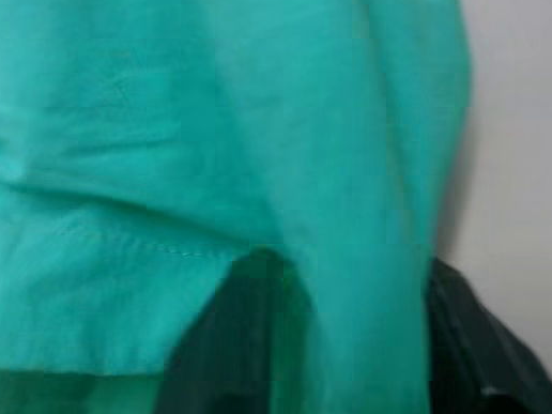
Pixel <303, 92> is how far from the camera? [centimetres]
Roughly 7.4 cm.
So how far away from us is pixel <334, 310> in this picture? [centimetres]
Close to 6.7 cm.
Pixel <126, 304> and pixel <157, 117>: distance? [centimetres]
~4.2 cm
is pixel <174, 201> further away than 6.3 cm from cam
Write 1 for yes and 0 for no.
1
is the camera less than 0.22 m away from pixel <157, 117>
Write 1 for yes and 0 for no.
1
